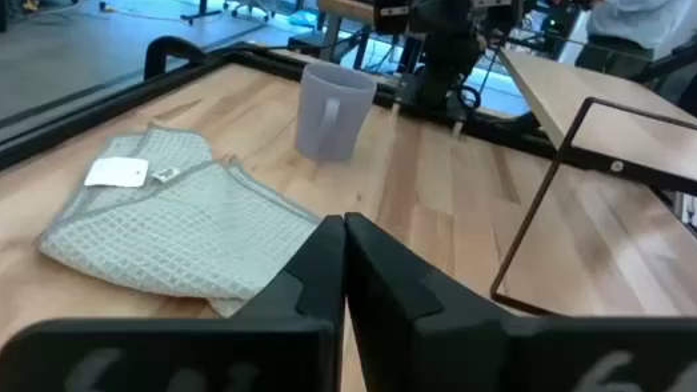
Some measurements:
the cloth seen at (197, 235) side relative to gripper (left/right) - Left.
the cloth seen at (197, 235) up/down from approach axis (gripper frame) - Down 0.107 meters.
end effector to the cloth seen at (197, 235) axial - 0.184 meters.
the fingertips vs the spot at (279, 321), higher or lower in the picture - Higher.
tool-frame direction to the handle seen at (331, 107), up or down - Down.
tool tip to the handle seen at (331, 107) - 0.378 meters.
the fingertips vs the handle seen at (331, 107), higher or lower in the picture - Lower.
